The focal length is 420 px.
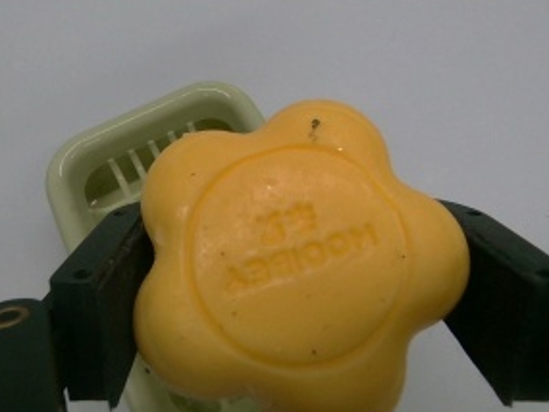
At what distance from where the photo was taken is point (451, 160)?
0.195m

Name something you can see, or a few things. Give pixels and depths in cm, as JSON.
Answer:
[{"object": "pale green soap dish", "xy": [118, 166], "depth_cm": 16.5}, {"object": "orange flower-shaped soap", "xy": [297, 266], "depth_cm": 6.7}]

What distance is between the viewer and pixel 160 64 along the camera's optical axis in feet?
0.676

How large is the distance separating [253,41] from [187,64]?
0.036m

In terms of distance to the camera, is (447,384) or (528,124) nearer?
(447,384)

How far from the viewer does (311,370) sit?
0.066m

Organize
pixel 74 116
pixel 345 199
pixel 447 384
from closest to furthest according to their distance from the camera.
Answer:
1. pixel 345 199
2. pixel 447 384
3. pixel 74 116

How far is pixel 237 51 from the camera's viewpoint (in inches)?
8.32

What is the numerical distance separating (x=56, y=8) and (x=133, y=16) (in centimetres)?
4.3

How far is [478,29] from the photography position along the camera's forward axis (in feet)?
0.734

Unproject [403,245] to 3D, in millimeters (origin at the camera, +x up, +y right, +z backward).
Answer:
(-6, 21, -70)

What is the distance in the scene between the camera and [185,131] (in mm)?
171

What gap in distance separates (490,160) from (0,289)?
21.9 cm

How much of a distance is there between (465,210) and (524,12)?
0.195 metres

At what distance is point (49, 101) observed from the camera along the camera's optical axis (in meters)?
0.195

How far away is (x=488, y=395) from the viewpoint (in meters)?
0.160

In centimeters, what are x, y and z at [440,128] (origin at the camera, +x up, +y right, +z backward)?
(3.7, 7.7, -20.1)

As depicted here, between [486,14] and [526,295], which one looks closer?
[526,295]
